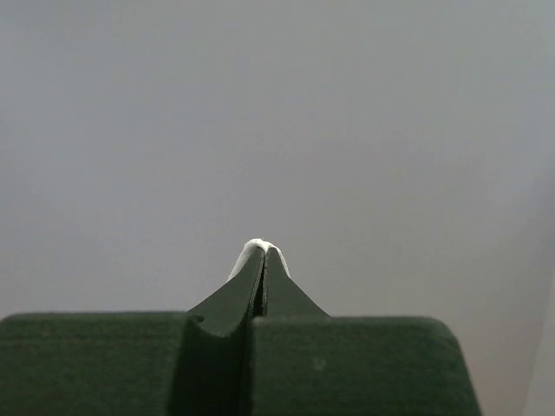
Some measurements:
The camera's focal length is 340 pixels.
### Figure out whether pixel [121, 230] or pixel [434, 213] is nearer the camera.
pixel [121, 230]

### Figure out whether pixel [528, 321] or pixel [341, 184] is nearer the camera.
pixel [341, 184]

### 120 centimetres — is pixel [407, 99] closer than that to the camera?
yep

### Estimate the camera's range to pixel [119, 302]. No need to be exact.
58 centimetres

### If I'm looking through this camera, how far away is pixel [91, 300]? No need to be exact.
57 centimetres

